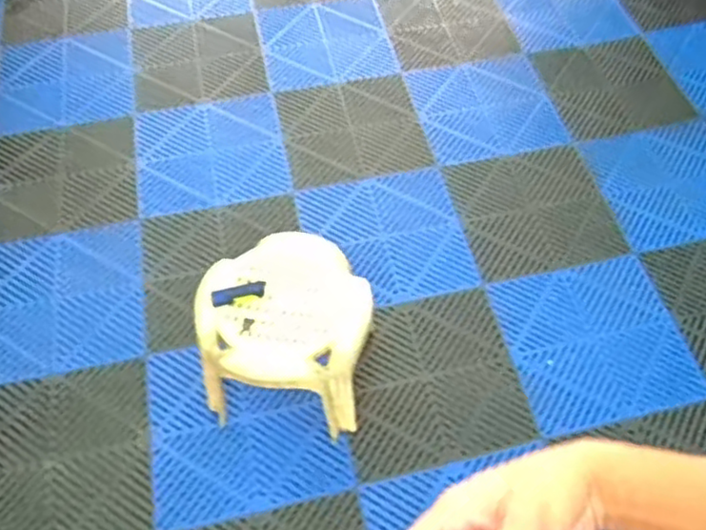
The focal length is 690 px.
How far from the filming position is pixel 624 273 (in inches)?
65.42

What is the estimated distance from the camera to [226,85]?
2094 millimetres

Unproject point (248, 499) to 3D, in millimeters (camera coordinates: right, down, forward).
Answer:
(-210, 473, 1399)

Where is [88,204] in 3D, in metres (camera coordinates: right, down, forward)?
(-0.688, -0.158, 1.837)

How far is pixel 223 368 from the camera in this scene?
128.7 cm

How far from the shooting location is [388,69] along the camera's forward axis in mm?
2077

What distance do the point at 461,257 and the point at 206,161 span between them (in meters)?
0.751

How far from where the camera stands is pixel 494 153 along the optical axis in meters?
1.915

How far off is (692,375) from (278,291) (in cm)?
94.3

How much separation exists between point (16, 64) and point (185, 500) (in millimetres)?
1493

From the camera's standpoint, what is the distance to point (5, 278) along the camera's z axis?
1709 millimetres

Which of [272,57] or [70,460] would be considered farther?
[272,57]

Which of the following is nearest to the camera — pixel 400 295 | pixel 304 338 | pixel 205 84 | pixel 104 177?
pixel 304 338

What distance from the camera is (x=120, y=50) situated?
2206 millimetres

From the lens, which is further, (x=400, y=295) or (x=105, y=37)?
(x=105, y=37)

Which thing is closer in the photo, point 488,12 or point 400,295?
point 400,295

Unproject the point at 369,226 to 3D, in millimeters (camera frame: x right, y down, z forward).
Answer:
(42, -99, 1766)

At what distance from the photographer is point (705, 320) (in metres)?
1.584

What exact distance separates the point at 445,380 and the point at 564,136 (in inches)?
33.29

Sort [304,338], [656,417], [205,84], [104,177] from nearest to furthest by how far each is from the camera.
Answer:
[304,338]
[656,417]
[104,177]
[205,84]

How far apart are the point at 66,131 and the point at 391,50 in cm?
97.3

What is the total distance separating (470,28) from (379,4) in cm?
31.3

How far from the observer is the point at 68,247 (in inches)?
69.34
